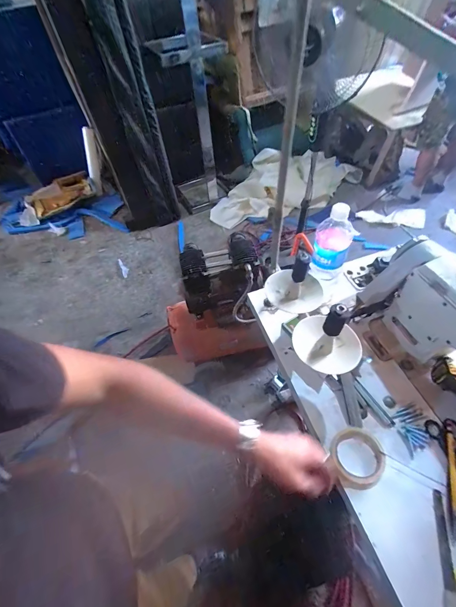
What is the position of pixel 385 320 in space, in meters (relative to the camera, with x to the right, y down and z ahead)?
(0.388, 0.041, 0.709)

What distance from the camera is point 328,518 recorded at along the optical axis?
42.26 inches

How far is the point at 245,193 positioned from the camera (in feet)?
7.747

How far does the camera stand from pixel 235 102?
87.28 inches

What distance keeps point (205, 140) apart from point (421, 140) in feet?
5.342

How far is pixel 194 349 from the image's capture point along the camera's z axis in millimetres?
1332

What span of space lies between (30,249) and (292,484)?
8.140ft

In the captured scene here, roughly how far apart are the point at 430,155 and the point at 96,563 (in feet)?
8.475

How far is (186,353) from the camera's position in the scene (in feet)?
4.428

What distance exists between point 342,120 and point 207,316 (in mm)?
2153

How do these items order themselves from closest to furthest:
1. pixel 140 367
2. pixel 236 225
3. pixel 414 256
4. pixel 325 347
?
pixel 140 367 < pixel 325 347 < pixel 414 256 < pixel 236 225

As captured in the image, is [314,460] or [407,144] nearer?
[314,460]

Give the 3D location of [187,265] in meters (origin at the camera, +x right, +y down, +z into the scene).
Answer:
(-0.150, -0.139, 1.058)

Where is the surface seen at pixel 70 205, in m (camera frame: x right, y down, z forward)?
(-1.227, -0.762, 2.243)

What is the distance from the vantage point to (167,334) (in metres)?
1.612

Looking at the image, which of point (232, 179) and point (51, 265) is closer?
point (51, 265)

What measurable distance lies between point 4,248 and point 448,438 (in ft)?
9.388

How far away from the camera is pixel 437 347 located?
22.44 inches

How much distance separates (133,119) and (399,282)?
1.687 metres

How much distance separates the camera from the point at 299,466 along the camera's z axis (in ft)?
1.297

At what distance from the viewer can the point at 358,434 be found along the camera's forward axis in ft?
1.868

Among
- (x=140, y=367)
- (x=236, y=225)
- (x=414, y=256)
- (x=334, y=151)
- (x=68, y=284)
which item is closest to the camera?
(x=140, y=367)
